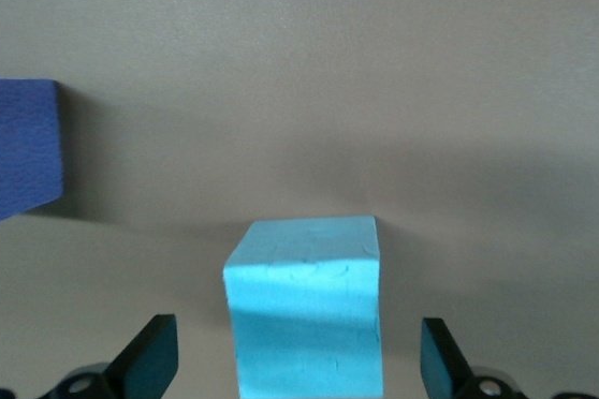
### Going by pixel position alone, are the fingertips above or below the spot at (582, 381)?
above

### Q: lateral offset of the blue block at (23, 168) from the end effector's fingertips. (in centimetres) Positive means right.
-12.8

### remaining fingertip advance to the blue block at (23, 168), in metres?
0.031

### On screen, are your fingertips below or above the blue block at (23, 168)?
below

